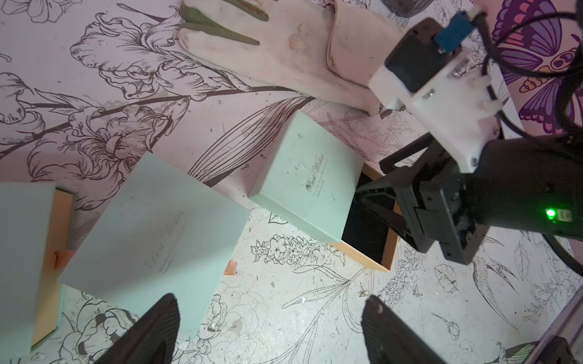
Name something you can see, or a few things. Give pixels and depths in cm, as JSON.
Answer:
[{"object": "white work glove", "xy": [275, 50], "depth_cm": 26.2}, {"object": "mint sleeve", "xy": [309, 176], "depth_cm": 21.9}]

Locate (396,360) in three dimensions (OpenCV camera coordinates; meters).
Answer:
(0.032, 0.052, 0.075)

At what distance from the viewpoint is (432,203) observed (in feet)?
0.54

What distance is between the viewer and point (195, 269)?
160 mm

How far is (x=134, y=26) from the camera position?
0.20m

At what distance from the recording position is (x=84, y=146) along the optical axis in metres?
0.17

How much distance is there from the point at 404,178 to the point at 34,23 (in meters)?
0.32

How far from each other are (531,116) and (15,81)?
81.2 centimetres

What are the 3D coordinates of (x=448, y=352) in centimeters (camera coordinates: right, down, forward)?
(19.5, 19.9, 30.5)

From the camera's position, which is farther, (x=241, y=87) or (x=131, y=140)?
(x=241, y=87)

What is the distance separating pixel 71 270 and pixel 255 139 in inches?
6.82

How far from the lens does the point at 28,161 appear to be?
15.3 centimetres

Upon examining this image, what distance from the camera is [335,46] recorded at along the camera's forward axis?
0.986ft

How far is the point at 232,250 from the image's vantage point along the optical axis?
174 millimetres

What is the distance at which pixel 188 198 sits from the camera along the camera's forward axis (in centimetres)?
16.6

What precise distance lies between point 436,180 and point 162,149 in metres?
0.22

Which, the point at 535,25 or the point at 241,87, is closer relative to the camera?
the point at 241,87

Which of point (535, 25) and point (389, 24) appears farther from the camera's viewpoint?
point (535, 25)
